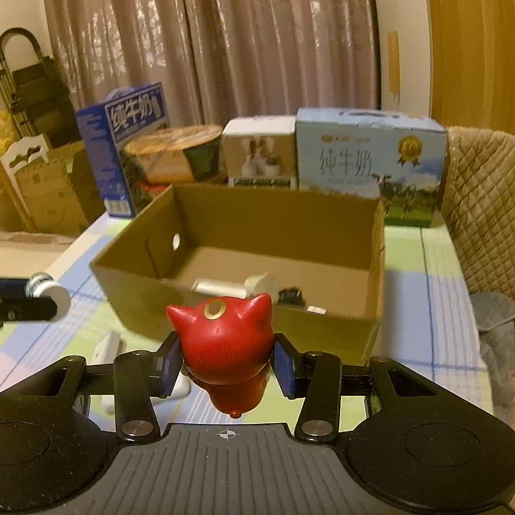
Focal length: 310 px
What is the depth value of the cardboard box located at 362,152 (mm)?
Looks like 451 mm.
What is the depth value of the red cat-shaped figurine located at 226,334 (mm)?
Looks like 117 mm.
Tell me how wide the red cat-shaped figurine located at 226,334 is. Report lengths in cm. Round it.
4 cm wide.
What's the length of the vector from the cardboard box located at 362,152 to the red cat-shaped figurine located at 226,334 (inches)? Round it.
Approximately 18 in.
